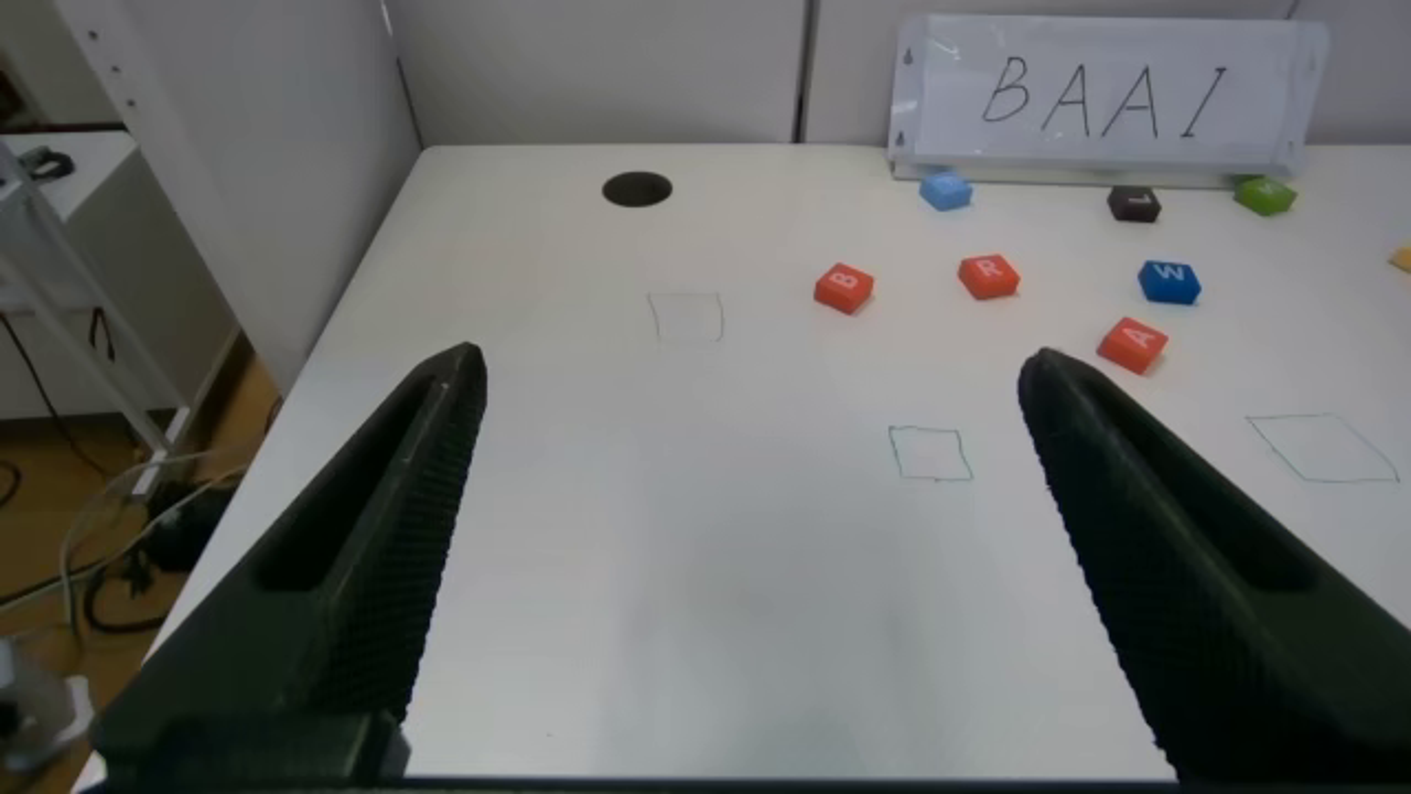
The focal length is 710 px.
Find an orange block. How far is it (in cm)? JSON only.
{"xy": [986, 272], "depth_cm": 49.3}
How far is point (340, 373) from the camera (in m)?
0.445
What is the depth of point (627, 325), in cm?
47.7
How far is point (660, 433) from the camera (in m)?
0.411
